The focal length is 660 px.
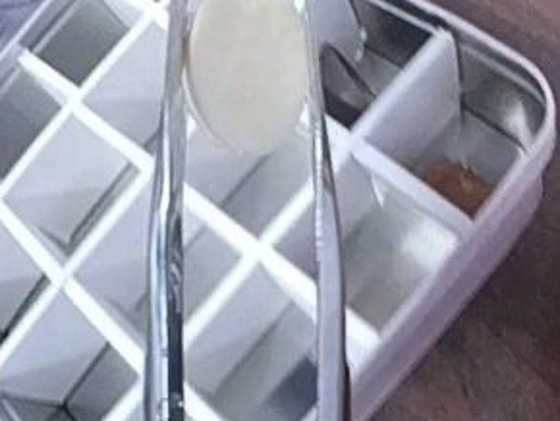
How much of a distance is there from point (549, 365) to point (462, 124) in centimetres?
8.8

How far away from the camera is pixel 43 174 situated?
0.23 metres

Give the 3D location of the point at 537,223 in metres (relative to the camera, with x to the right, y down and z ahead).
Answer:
(0.088, 0.003, 0.213)

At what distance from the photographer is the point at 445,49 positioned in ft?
0.63

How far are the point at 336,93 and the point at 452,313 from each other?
83 mm

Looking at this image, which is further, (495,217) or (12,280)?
(12,280)

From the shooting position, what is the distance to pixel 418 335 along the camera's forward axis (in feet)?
0.61

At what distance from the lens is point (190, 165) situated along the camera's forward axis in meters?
0.21

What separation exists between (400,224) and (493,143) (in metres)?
0.04

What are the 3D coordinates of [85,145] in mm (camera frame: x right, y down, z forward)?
(-70, -25, 232)

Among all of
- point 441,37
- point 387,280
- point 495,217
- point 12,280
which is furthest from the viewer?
point 12,280

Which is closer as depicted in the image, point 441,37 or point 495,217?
point 495,217

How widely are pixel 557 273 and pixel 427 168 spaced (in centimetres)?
5.6

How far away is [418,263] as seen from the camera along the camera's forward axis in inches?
8.51

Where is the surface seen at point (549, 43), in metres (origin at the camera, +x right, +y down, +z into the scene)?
(0.104, -0.066, 0.235)

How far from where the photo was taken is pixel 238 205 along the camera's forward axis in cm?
24.2

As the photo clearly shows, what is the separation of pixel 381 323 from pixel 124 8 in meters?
0.15

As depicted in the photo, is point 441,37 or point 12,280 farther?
point 12,280

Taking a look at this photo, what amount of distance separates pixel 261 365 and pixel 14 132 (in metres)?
0.14

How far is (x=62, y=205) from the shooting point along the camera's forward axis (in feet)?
0.79

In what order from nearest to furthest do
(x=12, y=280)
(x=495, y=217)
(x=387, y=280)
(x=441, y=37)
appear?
(x=495, y=217) < (x=441, y=37) < (x=387, y=280) < (x=12, y=280)

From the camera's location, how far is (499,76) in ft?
0.63

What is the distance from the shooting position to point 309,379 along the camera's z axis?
0.21 m
